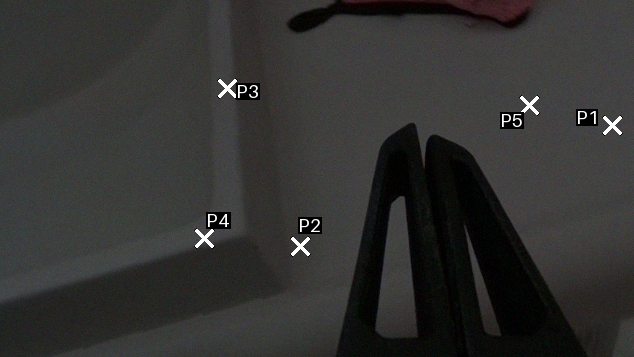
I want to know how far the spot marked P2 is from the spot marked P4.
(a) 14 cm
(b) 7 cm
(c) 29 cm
b
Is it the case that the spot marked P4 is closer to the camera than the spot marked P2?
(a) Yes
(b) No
a
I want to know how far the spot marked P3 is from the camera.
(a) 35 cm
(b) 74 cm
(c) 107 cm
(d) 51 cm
a
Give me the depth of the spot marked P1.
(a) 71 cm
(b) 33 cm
b
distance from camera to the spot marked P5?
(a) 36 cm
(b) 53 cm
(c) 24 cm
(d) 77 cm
a
